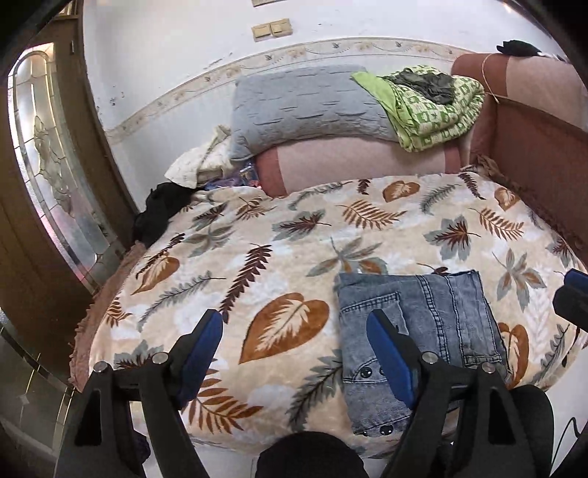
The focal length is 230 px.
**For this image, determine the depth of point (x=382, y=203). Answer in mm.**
585 mm

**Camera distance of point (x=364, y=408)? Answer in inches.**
8.0 in

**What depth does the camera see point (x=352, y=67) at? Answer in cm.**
66.2 cm

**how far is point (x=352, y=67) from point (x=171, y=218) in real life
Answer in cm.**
96.2 cm

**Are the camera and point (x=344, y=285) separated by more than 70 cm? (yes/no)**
no

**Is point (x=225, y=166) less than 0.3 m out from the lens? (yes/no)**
no

